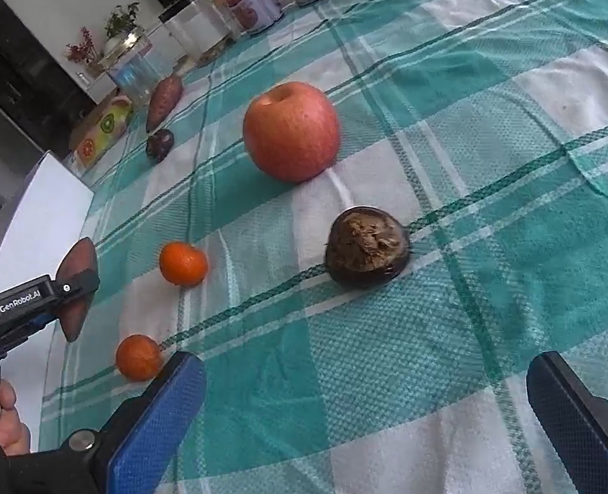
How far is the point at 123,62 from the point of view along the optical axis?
0.550 m

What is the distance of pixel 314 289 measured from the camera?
0.701ft

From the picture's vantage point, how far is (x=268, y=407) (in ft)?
0.619

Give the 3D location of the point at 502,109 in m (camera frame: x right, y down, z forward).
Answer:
(0.120, -0.086, 0.211)

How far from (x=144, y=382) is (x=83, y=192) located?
1.240 ft

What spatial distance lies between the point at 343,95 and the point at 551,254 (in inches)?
8.59

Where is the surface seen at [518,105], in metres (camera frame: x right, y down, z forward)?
(0.130, -0.089, 0.207)

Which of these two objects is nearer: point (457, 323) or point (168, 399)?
point (168, 399)

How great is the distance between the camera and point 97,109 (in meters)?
2.640

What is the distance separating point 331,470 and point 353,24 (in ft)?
1.375

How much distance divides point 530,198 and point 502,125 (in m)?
0.059

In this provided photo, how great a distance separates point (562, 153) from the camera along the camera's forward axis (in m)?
0.173

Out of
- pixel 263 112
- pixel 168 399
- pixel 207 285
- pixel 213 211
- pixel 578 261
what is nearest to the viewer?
pixel 168 399

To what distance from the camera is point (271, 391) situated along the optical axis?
0.193m

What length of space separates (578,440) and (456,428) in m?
0.076

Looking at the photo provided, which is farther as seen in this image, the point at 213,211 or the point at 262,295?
the point at 213,211

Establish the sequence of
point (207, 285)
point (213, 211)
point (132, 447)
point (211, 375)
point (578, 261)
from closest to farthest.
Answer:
point (132, 447) → point (578, 261) → point (211, 375) → point (207, 285) → point (213, 211)

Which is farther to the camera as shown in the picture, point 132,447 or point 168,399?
point 168,399

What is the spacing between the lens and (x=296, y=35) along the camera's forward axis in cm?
45.2

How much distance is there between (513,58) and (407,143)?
10.8 cm

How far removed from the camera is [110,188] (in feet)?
1.657

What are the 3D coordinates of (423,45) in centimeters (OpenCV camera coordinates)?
(9.6, -17.1, 29.4)

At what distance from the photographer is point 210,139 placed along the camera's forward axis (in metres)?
0.395
